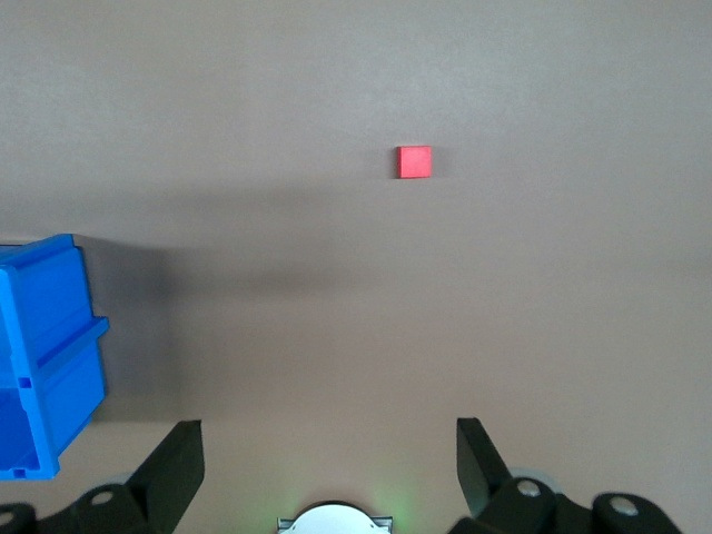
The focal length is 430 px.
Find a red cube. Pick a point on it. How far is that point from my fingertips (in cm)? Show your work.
Where the fingertips would meet: at (330, 425), depth ≈ 16.4 cm
Red cube: at (414, 164), depth ≈ 50.2 cm
Forward = object depth - fingertip depth = 50.2 - 16.4 = 33.8 cm
Right of the fingertips ≈ 7.6 cm
Down from the fingertips ≈ -18.2 cm
Distance = √(forward² + right² + down²) = √(33.8² + 7.6² + (-18.2)²) = 39.1 cm
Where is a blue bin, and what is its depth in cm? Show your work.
Position in the image: (45, 356)
Opposite edges: (54, 236), (54, 476)
Apparent size = 476 - 236 = 240 px
Real size ≈ 27.5 cm
Depth = focal length · real size / apparent size = 430 · 27.5 / 240 = 49.3 cm
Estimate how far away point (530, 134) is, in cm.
52.4
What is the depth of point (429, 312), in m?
0.591
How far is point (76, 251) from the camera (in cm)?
53.9
